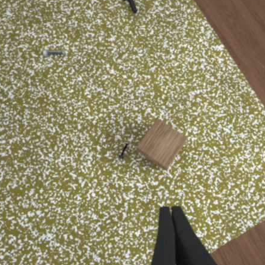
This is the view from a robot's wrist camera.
camera range gap the bolt @ <123, 149> over the cube @ <161, 144>: 0.05 m
nearest to cam (the surface at <134, 191>|the hex key @ <130, 2>): the surface at <134, 191>
real distance the surface at <127, 36> to the hex key @ <130, 2>: 0.06 m
distance the surface at <97, 96> to the cube @ <161, 144>: 0.14 m
d(the surface at <134, 191>, the bolt @ <123, 149>): 0.06 m
the surface at <127, 36> camera depth: 0.36 m
the surface at <76, 0> depth: 0.38 m
the surface at <97, 96> z-depth: 0.34 m
